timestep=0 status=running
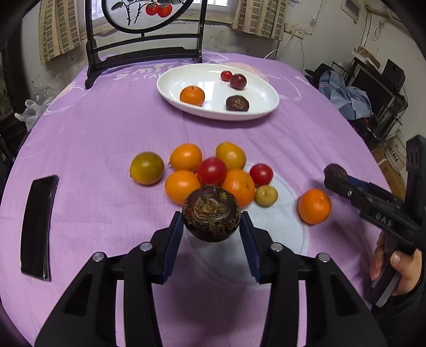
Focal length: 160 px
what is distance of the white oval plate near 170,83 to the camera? 31 cm
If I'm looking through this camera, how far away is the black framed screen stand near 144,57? 37 cm
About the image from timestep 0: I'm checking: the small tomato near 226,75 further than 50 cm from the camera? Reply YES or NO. NO
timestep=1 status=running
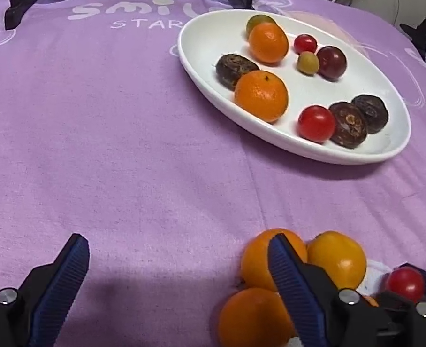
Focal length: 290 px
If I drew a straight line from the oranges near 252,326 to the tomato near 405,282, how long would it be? 11 cm
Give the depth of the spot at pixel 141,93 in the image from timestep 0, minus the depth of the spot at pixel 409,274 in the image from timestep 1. 14 cm
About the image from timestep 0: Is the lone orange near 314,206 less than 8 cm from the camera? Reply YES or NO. NO
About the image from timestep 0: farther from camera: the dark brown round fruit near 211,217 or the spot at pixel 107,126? The spot at pixel 107,126
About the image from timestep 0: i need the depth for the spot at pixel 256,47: 87 cm
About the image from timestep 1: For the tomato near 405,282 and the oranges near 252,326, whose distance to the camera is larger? The tomato
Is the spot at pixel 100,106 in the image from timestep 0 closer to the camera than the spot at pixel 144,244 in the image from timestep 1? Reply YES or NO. NO
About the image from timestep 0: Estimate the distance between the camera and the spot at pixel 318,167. 24 cm
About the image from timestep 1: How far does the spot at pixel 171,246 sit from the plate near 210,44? 22 cm
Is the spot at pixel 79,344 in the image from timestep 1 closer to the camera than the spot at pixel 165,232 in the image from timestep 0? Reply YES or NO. NO
